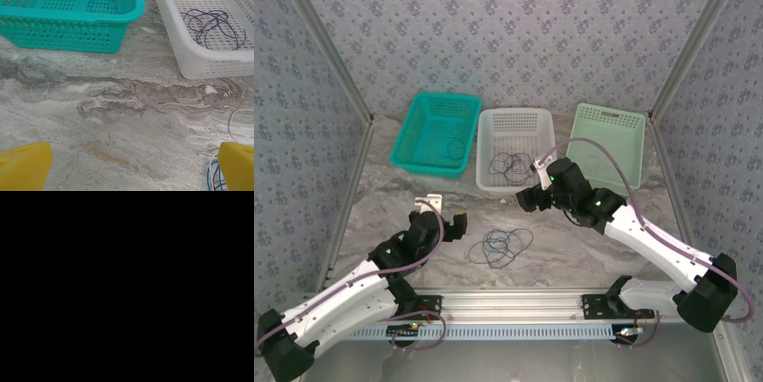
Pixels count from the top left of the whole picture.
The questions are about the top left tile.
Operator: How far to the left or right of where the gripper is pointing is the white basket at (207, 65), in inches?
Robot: right by 3.9 in
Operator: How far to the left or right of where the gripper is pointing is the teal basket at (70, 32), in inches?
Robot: left by 3.8 in
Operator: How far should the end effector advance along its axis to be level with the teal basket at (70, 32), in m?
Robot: 0.195 m
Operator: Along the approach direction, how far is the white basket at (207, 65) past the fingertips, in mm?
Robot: 154 mm
